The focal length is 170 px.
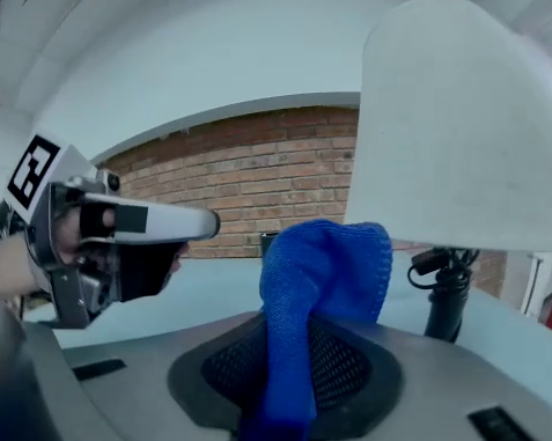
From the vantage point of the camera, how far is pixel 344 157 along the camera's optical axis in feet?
2.411

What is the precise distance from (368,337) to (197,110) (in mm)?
920

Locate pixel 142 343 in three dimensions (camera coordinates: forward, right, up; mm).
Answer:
(52, -54, -48)

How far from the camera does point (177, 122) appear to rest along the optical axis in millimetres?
729

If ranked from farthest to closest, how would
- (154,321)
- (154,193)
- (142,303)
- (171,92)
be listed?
1. (154,193)
2. (171,92)
3. (142,303)
4. (154,321)

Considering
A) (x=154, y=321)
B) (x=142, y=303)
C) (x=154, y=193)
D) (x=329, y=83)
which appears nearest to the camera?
(x=154, y=321)

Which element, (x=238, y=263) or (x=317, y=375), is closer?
(x=317, y=375)

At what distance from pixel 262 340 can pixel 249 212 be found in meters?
0.749

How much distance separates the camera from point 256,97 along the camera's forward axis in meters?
0.643

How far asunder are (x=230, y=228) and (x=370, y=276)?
80.0 centimetres

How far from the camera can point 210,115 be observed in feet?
2.365

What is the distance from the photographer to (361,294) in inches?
3.66

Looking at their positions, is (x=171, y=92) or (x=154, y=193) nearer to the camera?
(x=171, y=92)

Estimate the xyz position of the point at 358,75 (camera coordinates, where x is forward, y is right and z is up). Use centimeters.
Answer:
(56.7, 33.2, 61.0)

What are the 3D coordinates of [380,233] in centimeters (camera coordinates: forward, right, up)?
(9.3, 6.1, -0.7)

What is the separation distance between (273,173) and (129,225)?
73.1 cm

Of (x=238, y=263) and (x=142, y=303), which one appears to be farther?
(x=238, y=263)

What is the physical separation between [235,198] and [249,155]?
8.42 inches

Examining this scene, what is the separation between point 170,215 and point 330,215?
72.1 cm

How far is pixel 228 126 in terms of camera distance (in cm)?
81.0

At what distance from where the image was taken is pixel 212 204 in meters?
0.851

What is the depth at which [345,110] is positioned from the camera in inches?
28.16

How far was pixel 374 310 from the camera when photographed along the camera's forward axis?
0.091 m
